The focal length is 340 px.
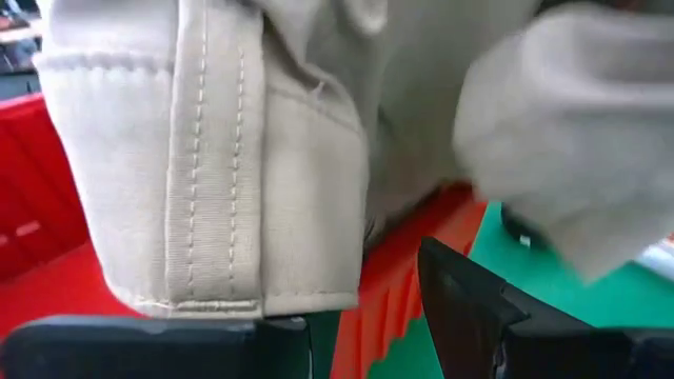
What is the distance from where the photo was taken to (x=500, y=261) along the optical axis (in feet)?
1.490

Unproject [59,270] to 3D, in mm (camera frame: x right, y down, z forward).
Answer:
(-378, 104, 454)

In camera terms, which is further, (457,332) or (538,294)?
(538,294)

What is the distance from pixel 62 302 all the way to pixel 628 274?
710 millimetres

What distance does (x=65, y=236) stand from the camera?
1.507 feet

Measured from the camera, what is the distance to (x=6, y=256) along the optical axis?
0.422 meters

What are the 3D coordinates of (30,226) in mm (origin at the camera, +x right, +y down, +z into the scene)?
(-390, 43, 424)

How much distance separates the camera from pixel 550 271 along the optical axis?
443 millimetres

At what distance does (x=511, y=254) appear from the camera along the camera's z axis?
46.3cm

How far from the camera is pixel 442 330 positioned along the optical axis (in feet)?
0.272

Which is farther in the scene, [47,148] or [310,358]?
[47,148]

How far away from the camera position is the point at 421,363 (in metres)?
0.354

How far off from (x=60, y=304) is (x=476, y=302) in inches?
20.58

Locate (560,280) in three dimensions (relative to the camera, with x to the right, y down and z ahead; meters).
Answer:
(0.282, 0.112, 0.432)

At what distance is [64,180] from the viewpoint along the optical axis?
0.427 m

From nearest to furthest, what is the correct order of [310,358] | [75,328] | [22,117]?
[75,328] < [310,358] < [22,117]

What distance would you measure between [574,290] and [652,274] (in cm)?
10.5

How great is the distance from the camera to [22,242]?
1.400 ft

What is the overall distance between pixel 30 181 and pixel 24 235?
7.6 centimetres

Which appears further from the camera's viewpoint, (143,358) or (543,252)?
(543,252)

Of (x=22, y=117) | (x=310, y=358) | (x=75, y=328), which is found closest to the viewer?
(x=75, y=328)

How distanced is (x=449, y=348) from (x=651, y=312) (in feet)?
1.516
